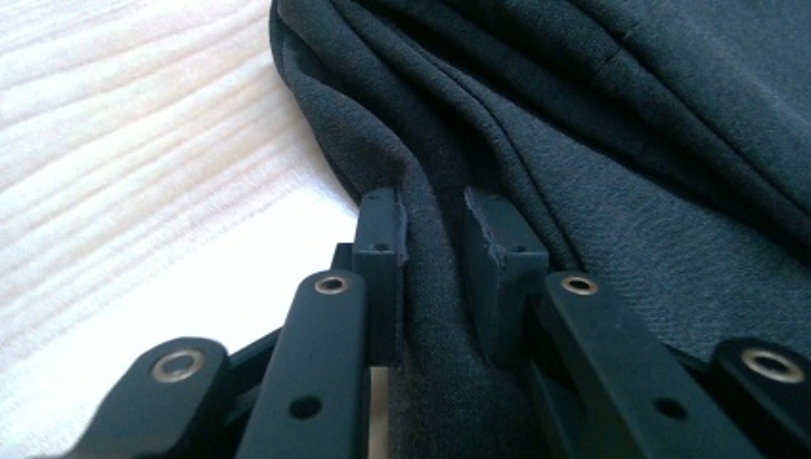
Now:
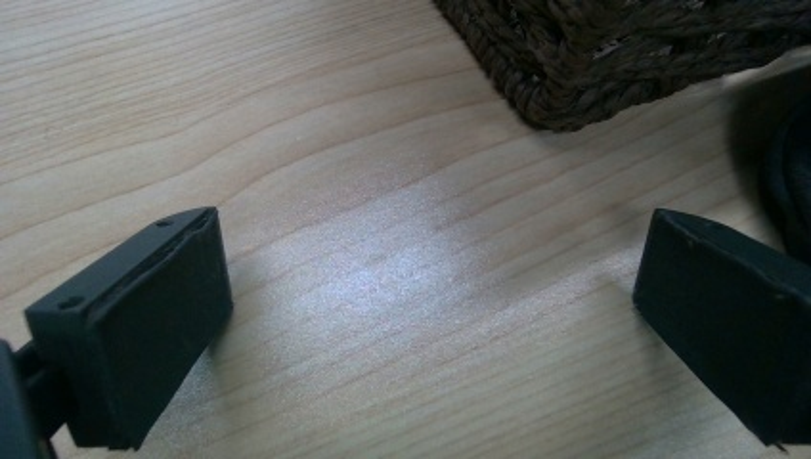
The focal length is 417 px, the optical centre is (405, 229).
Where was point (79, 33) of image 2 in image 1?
out of view
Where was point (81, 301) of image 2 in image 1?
on the gripper
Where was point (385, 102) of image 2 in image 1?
out of view
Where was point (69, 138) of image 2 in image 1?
out of view
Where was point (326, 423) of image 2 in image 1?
out of view
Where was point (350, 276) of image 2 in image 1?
out of view
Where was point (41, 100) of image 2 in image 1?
out of view
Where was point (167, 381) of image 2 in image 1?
on the gripper
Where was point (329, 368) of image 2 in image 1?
out of view
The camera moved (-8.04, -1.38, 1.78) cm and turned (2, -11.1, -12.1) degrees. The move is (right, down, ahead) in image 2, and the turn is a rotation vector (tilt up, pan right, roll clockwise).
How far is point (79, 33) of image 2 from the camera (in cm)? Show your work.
In image 1: out of view, so can't triangulate
Estimated depth ≈ 12.9 cm
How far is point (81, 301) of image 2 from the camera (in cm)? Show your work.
In image 1: it moves with the camera, so can't triangulate
Estimated depth ≈ 5.5 cm
